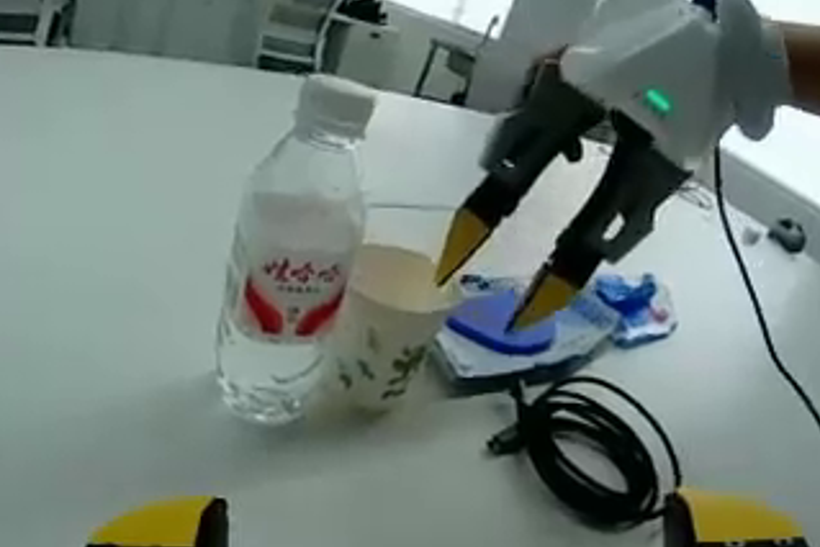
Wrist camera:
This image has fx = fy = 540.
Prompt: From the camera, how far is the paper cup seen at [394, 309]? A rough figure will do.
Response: 11 in

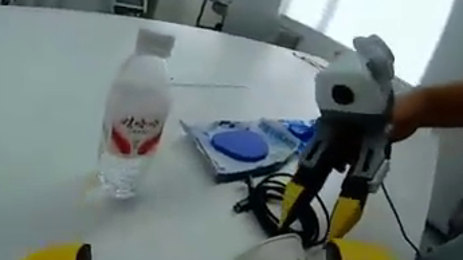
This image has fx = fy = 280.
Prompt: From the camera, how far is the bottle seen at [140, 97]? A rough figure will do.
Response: 9 in

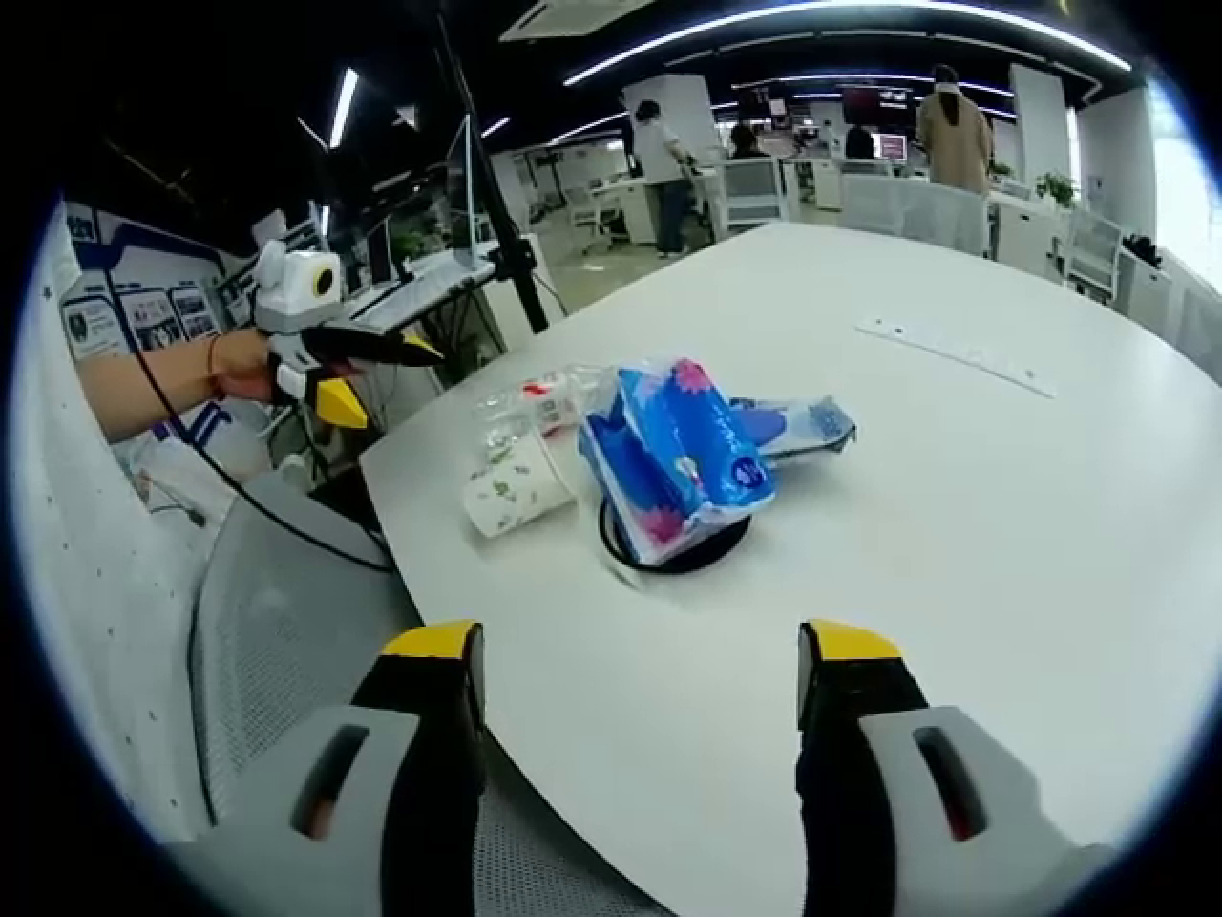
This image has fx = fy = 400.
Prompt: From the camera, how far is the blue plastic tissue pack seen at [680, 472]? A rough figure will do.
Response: 10 in

